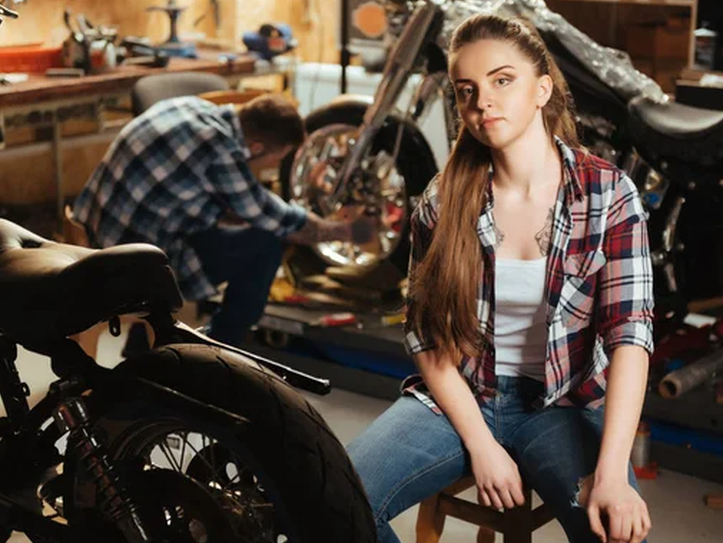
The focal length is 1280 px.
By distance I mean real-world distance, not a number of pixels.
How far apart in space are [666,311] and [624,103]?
2.05 feet

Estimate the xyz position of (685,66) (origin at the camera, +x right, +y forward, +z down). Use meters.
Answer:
(1.53, 6.06, -0.97)

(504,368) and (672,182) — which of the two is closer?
(504,368)

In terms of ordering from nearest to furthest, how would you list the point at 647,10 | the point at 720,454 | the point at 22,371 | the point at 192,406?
the point at 192,406 < the point at 720,454 < the point at 22,371 < the point at 647,10

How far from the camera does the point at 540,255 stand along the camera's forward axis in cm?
221

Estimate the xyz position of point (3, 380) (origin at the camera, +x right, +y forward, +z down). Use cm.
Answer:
(-63, 224, 19)

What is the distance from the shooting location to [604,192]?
2.17 metres

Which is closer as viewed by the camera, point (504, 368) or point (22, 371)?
point (504, 368)

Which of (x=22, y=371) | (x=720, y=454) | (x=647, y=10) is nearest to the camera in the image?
(x=720, y=454)

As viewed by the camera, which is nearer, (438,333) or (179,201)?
(438,333)

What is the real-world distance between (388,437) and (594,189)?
21.7 inches

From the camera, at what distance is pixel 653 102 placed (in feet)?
12.1

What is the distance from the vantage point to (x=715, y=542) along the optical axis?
10.3ft

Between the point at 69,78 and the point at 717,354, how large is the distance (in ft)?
9.96

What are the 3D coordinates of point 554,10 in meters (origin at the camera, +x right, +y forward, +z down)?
(1.01, 6.70, -1.36)

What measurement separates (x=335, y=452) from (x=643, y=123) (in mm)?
1988

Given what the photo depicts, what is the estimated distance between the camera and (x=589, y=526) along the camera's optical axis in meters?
2.01

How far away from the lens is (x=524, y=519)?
92.0 inches

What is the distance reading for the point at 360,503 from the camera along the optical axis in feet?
6.32

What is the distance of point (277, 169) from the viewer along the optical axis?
5225 mm

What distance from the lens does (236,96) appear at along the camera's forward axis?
15.4 ft

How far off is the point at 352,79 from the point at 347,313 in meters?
2.50

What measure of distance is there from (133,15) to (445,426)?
4.89 meters
